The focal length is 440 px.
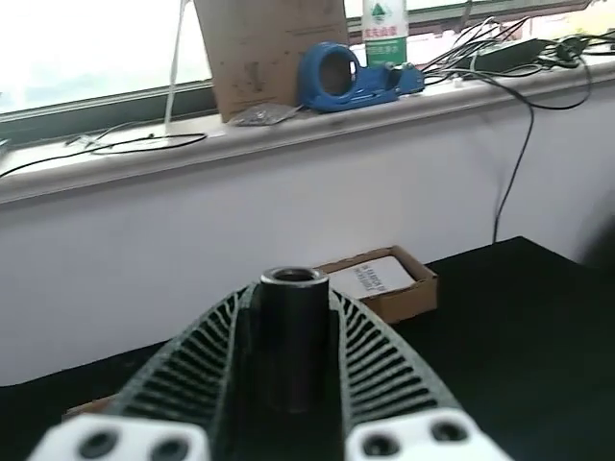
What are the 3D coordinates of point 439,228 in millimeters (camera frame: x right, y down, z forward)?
(211, 5, 672)

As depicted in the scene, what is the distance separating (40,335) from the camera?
563mm

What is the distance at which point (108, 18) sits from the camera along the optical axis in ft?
2.106

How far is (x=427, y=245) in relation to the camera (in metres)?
0.677

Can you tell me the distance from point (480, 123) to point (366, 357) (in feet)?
1.971

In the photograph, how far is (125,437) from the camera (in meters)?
0.075

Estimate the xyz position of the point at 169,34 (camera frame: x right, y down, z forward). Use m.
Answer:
(-0.204, -0.293, 0.673)

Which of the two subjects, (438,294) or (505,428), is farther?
(438,294)

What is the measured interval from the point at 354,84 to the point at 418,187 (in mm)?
188

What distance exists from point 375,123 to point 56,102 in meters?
0.480

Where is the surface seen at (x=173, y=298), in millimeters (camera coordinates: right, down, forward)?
(-177, 101, 597)

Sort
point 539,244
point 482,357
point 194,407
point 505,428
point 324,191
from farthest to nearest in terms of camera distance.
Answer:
1. point 539,244
2. point 324,191
3. point 482,357
4. point 505,428
5. point 194,407

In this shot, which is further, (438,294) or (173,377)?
(438,294)

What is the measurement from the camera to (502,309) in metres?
0.552

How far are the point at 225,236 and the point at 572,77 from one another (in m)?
0.518

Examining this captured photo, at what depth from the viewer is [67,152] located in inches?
20.91

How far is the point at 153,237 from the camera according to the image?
558mm

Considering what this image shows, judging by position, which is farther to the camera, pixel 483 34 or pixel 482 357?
pixel 483 34

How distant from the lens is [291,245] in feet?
2.020

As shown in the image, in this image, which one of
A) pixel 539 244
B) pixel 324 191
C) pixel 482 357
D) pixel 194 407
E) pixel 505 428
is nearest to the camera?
pixel 194 407

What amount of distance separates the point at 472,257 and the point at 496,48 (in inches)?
11.91

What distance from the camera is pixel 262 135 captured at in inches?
20.52
